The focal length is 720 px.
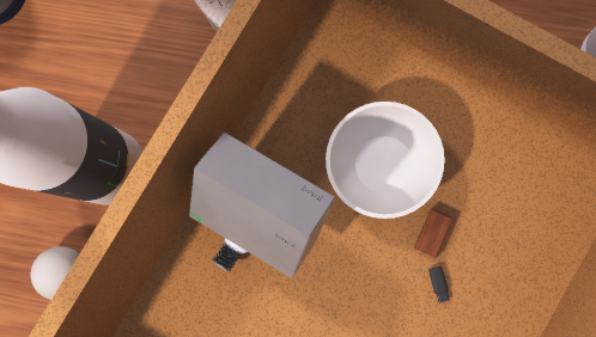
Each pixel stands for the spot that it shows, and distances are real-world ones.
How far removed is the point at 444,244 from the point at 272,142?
0.499ft

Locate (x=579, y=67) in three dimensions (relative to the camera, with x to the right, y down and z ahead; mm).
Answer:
(169, -61, 422)

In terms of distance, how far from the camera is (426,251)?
1.715ft

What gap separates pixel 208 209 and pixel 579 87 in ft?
0.827

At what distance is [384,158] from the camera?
1.774 ft

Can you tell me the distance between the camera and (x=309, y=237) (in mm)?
442

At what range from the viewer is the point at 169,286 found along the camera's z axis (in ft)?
1.803

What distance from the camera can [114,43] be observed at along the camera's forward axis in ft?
1.911

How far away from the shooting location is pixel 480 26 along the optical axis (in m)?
0.442

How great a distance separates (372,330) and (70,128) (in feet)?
0.846

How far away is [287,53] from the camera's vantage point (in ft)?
1.848

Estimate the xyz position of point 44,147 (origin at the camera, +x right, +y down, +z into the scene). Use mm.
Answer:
(-143, -12, 413)

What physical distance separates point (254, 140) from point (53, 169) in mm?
172

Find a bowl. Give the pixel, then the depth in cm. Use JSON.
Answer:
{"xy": [384, 159], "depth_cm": 54.1}

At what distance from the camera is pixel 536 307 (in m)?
0.519
